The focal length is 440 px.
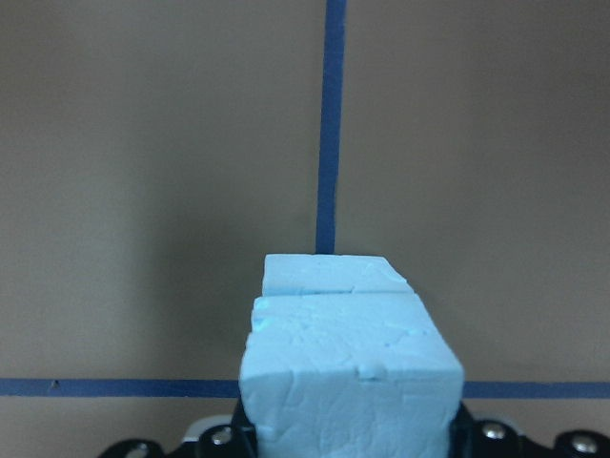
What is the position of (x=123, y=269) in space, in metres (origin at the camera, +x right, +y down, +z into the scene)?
(-0.094, 0.020, 0.227)

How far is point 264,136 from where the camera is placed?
22.1 cm

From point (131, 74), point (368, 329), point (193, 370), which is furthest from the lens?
point (193, 370)

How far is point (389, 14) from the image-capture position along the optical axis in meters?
0.215

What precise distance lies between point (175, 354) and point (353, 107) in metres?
0.157

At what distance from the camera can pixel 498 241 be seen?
232 mm

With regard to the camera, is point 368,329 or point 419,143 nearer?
point 368,329

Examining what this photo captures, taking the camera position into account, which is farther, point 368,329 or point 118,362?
point 118,362

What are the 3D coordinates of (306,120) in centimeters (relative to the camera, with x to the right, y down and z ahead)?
(-0.1, -5.5, 22.0)

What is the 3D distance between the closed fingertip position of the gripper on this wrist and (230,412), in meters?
0.102

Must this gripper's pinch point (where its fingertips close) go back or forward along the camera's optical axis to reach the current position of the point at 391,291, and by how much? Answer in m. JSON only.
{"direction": "forward", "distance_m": 0.020}

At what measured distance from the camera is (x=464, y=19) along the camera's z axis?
21.7 cm

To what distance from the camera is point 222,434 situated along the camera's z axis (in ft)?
0.392

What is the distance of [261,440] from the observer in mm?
127

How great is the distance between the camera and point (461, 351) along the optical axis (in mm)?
239

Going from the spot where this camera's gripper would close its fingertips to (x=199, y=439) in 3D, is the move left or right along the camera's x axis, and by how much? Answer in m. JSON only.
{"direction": "left", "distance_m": 0.041}

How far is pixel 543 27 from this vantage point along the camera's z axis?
0.219 metres

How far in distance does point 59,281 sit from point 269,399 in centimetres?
15.5

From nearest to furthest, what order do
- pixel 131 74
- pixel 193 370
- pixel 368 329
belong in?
1. pixel 368 329
2. pixel 131 74
3. pixel 193 370

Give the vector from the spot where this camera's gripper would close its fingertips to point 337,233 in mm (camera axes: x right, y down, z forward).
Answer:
(3, -56, 68)

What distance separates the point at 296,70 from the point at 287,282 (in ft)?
0.346

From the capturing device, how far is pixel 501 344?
23.9 cm

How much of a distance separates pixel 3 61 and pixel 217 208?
124 mm

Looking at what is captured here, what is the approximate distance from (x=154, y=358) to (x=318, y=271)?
0.104 metres

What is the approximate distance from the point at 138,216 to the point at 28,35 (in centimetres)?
10.0

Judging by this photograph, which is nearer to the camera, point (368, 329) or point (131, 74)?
point (368, 329)

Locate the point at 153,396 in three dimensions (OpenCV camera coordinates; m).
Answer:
(-0.082, 0.088, 0.236)
